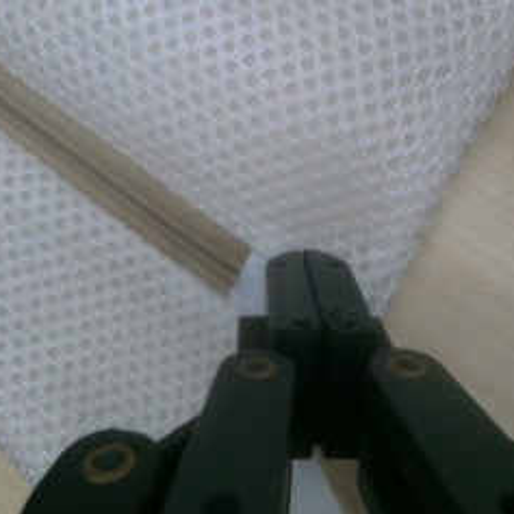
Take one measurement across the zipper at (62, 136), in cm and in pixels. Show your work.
Physical size ≈ 1.1 cm
Edge pixels: (46, 159), (75, 121)
Size in pixels = √((75 - 46)² + (159 - 121)²) = 48 px
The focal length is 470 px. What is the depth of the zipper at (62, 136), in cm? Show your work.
Distance = focal length × physical size / size in pixels = 470 × 1.1 / 48 = 10.8 cm
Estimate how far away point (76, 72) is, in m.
0.104
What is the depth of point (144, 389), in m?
0.096
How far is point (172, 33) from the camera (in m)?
0.116
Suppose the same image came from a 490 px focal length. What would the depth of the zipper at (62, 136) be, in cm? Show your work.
Distance = focal length × physical size / size in pixels = 490 × 1.1 / 48 = 11.2 cm
